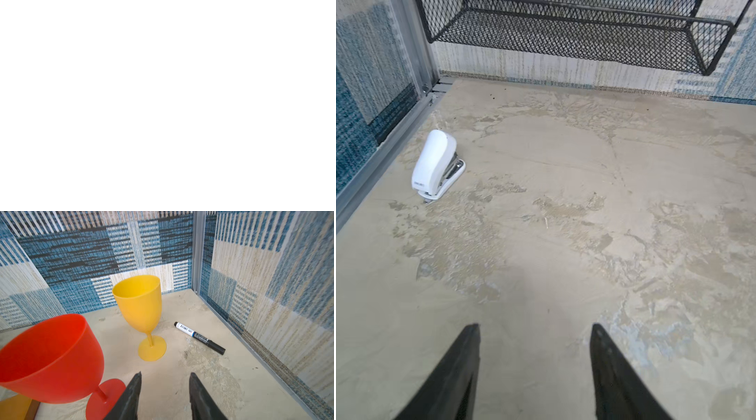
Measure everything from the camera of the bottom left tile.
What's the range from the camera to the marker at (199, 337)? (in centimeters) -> 30.0 centimeters.
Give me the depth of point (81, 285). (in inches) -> 17.6 inches.
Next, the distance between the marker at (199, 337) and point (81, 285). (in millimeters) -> 462 millimeters.
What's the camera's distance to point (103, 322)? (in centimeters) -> 40.6 centimeters.
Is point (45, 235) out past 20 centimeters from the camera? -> Yes.
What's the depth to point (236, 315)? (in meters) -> 0.366 meters.
